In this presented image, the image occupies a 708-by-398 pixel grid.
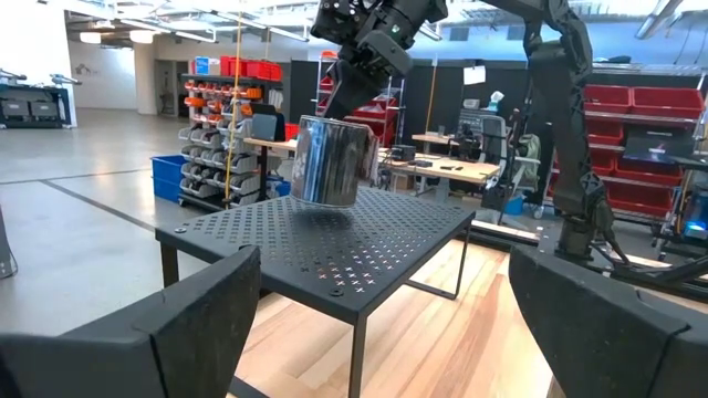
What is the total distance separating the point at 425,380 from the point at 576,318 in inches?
12.99

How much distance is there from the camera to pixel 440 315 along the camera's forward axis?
0.487 meters

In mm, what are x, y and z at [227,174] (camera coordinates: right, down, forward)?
(-1028, -225, 2834)

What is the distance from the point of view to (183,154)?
132.42 inches

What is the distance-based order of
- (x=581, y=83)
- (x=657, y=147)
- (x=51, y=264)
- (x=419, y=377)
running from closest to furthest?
(x=419, y=377) < (x=581, y=83) < (x=51, y=264) < (x=657, y=147)

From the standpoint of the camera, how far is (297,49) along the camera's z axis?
517.3cm

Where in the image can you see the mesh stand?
(333, 237)

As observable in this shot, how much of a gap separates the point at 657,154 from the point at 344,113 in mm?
4224

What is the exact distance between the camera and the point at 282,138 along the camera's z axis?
9.166ft

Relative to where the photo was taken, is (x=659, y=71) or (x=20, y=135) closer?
(x=659, y=71)

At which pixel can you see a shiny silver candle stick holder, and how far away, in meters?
(333,160), 0.385 meters

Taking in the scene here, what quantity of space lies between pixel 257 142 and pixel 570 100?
7.911 feet

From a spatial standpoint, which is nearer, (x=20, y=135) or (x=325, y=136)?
(x=325, y=136)

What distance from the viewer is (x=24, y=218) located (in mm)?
2759

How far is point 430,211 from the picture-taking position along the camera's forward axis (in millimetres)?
463

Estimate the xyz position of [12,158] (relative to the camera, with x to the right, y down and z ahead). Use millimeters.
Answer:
(-4235, -540, 4361)

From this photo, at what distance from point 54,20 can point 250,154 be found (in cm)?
452.1

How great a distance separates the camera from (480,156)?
3186 mm

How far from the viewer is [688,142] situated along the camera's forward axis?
3.369m
